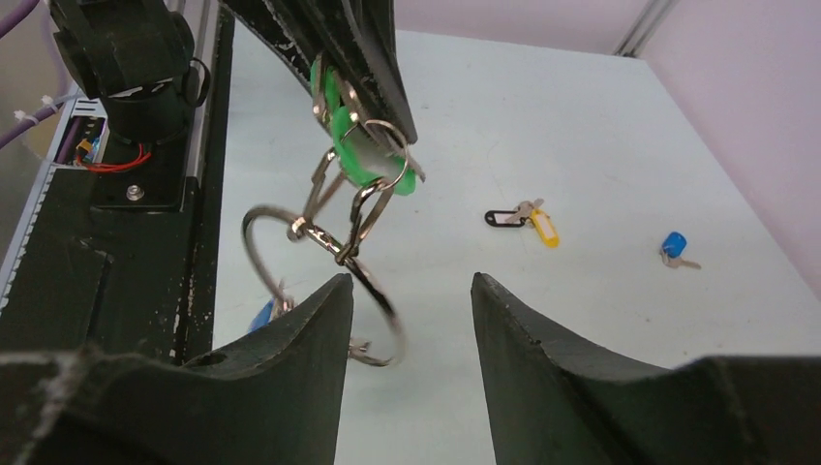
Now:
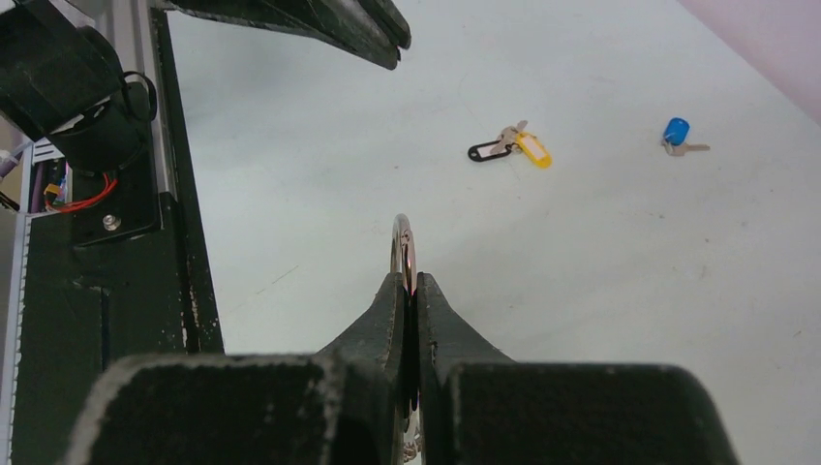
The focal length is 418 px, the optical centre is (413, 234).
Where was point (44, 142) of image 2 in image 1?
[91, 100]
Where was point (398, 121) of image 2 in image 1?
[427, 169]
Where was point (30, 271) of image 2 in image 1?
[40, 219]
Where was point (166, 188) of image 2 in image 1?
[194, 173]
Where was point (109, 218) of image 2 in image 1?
[134, 188]
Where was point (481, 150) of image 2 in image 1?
[498, 216]
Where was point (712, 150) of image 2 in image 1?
[702, 270]
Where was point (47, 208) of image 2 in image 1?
[75, 163]
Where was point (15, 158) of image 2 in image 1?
[56, 106]
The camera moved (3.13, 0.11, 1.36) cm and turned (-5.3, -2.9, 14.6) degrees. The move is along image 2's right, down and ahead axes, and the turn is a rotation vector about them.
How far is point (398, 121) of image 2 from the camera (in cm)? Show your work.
In image 1: (427, 169)
Lens distortion: small
With the camera's turn undone = (427, 169) rotated by (5.3, 2.9, -14.6) degrees = (426, 125)
Shift in x = 426 − 398 = 28 px
Pixels from centre = 426 − 413 = 13 px
Depth = (focal length × move right − pixels from centre × move ahead) ÷ shift = (418 × 3.13 − 13 × 1.36) ÷ 28 = (1308.34 − 17.68) ÷ 28 = 1290.66 ÷ 28 = 46.1 cm
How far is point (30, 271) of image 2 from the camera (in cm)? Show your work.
In image 1: (40, 219)
Lens distortion: small
With the camera's turn undone = (40, 219) rotated by (5.3, 2.9, -14.6) degrees = (80, 270)
Shift in x = 80 − 30 = 50 px
Pixels from centre = 80 − 413 = -333 px
Depth = (focal length × move right − pixels from centre × move ahead) ÷ shift = (418 × 3.13 − (-333) × 1.36) ÷ 50 = (1308.34 − (-452.88)) ÷ 50 = 1761.22 ÷ 50 = 35.2 cm
